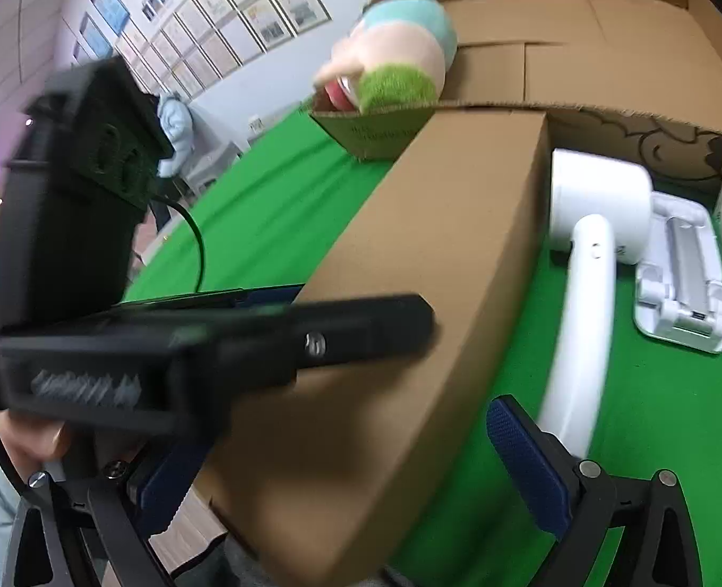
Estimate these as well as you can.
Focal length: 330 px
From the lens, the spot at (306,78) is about 152.1 centimeters away.
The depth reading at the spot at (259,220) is 35.2 centimeters.
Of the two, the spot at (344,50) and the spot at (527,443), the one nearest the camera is the spot at (527,443).
